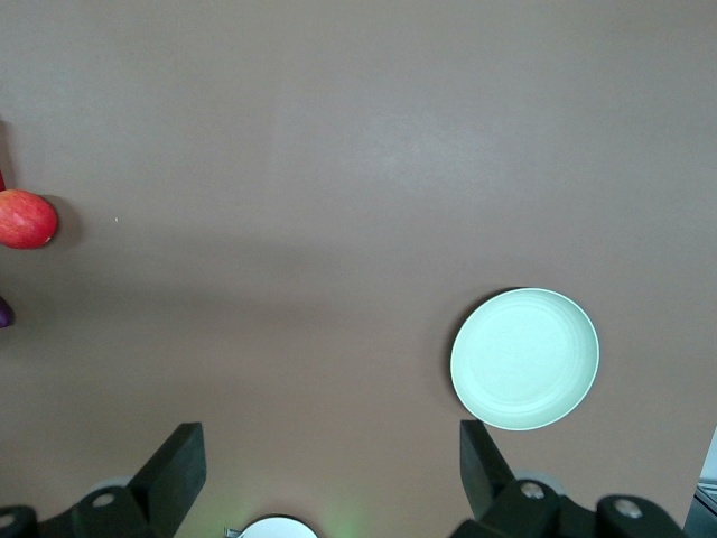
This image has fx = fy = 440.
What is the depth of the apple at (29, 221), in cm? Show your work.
Physical size ≈ 7.5 cm
Edge pixels: (29, 192), (29, 249)
Apparent size = 249 - 192 = 57 px
Distance = focal length · physical size / apparent size = 440 · 7.5 / 57 = 57.9 cm
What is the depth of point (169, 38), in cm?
56.8
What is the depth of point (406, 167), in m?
0.609
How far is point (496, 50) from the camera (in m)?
0.582
